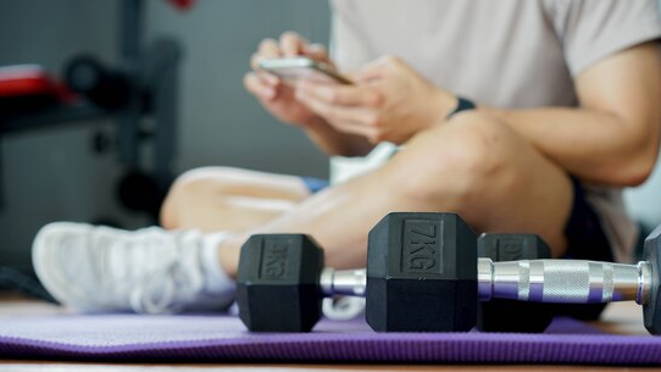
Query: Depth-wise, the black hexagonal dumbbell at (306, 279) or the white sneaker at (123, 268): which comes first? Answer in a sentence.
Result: The black hexagonal dumbbell is nearer the lens.
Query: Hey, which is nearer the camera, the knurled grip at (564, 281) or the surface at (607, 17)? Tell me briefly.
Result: Going with the knurled grip at (564, 281).
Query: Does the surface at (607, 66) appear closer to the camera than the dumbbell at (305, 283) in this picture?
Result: Nope
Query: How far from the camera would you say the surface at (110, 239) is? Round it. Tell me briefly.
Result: 1.6 m, roughly.
